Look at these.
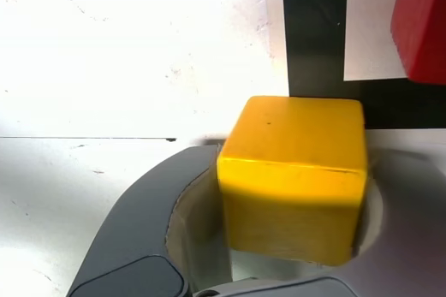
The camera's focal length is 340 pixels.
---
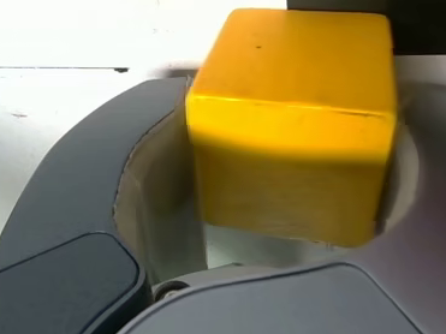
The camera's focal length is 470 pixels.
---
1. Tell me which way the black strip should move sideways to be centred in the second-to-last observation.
left
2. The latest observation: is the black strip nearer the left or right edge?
right
